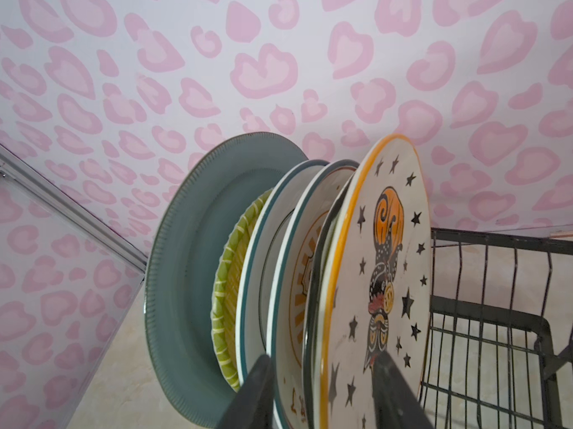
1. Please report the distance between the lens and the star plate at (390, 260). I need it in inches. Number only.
8.7
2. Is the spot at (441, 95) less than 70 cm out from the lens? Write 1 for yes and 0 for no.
1
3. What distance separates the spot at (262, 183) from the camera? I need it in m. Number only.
0.248
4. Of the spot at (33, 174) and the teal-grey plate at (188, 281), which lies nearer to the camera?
teal-grey plate at (188, 281)
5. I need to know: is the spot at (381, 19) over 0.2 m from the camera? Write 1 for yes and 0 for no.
1
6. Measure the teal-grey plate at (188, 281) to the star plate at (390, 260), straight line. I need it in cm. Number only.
14.8
